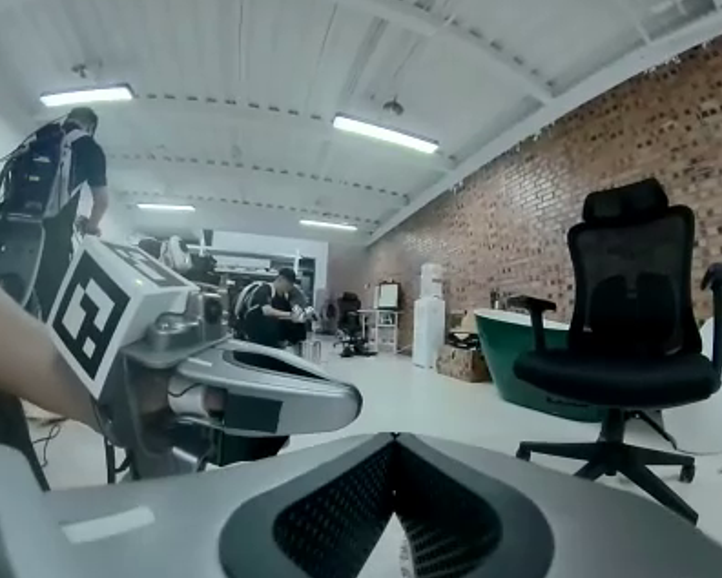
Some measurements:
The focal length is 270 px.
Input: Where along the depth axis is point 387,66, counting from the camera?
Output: It's 226.5 centimetres away.
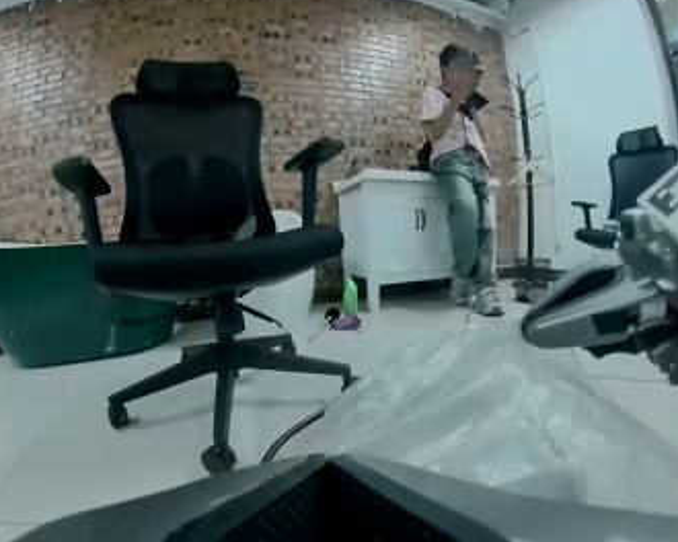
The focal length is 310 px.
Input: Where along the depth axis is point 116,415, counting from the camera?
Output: It's 64.3 centimetres away.
